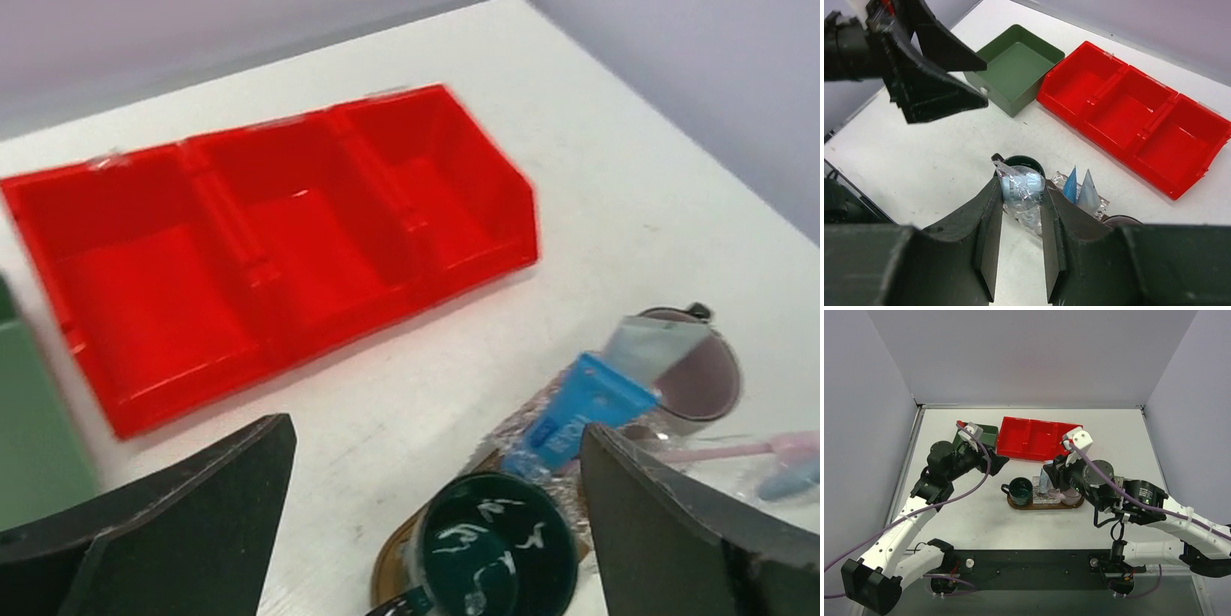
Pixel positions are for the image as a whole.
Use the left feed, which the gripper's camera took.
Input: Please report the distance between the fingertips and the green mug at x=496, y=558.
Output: 247 mm in a straight line.
